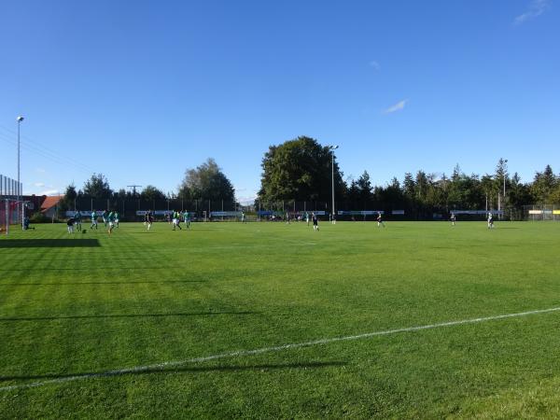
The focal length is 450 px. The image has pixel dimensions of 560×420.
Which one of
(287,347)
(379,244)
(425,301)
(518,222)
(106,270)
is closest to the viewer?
(287,347)

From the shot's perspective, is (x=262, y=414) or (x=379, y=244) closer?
(x=262, y=414)

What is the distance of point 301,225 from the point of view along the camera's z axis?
6106cm

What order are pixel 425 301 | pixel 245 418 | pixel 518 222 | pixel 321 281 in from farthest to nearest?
pixel 518 222, pixel 321 281, pixel 425 301, pixel 245 418

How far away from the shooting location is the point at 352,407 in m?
4.27

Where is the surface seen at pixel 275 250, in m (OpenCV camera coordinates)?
(-0.20, 1.91, 21.06)

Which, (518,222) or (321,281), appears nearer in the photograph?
(321,281)

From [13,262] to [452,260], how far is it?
15.4 meters

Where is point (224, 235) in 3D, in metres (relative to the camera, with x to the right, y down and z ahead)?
(-4.15, 1.92, 33.53)

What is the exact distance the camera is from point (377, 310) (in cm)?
809

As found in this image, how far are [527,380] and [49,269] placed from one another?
43.6 ft

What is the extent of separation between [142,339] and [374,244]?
786 inches

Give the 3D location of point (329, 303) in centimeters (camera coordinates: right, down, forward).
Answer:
(95, 182, 872)

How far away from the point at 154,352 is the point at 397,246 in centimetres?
1865

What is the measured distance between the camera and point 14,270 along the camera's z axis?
13.5 m

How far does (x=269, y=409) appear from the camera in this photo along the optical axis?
13.9ft

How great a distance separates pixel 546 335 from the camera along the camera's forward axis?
643 cm

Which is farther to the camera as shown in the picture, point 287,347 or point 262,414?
point 287,347

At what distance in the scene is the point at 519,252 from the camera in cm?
1981

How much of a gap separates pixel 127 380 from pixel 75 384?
1.73 ft

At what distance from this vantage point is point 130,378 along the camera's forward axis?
4.93 meters

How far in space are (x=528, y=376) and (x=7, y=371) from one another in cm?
583

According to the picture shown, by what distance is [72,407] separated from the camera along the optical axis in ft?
14.0
